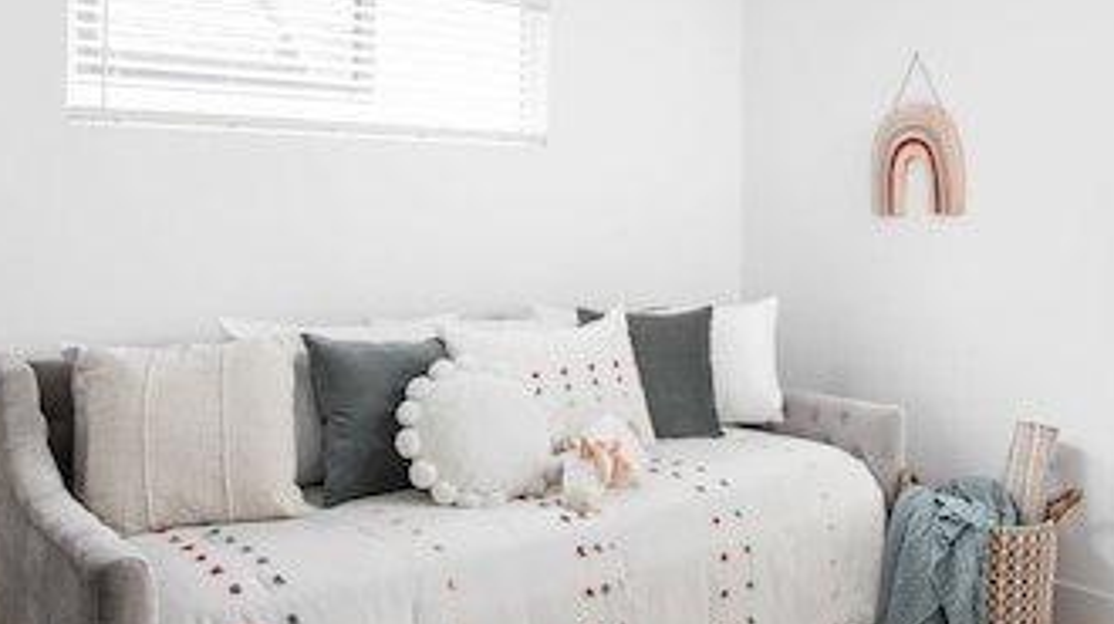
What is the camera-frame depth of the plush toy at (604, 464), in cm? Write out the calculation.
Edges: (598, 417), (597, 511)
Physical span parallel to the image plane ≈ 24.5 cm
Apparent span = √((598 - 597)² + (511 - 417)²) = 94 px
Focal length ≈ 1160 px
Depth = focal length × physical span / apparent span = 1160 × 24.5 / 94 = 302.3 cm
